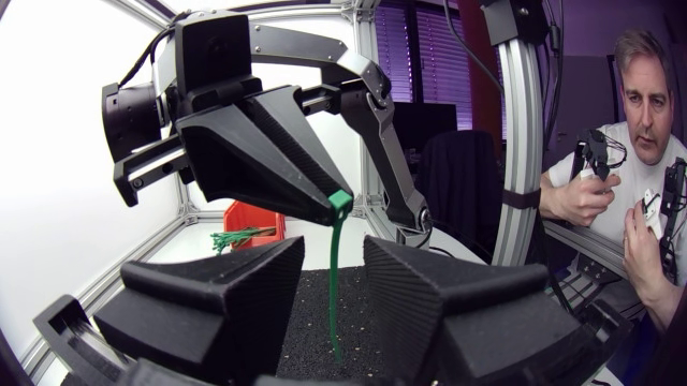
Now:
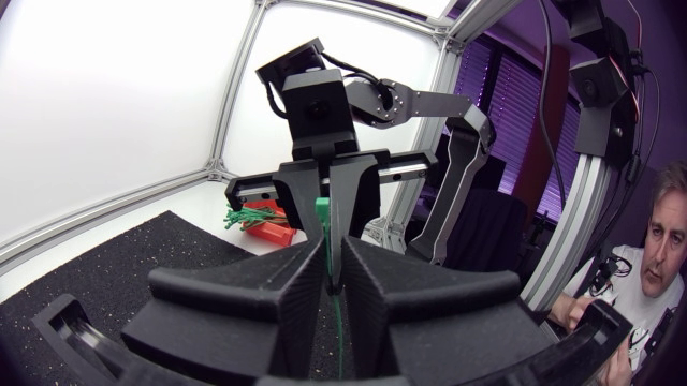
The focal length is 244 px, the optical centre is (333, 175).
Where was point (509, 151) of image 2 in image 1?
[455, 94]
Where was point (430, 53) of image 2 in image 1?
[345, 29]
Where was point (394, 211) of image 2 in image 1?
[367, 185]
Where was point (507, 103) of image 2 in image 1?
[436, 52]
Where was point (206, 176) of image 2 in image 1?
[183, 222]
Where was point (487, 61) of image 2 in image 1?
[404, 21]
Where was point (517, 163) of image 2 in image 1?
[467, 102]
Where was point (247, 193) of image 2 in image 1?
moved
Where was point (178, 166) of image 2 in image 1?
[154, 222]
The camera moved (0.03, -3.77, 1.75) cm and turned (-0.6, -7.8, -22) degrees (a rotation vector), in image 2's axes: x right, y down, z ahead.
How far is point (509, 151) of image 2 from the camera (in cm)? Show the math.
Same point in image 1: (455, 94)
Lens distortion: too large to triangulate
Depth by eye: about 228.5 cm
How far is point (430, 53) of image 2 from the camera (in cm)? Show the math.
Same point in image 1: (345, 29)
Lens distortion: too large to triangulate
Depth by eye: about 72.9 cm
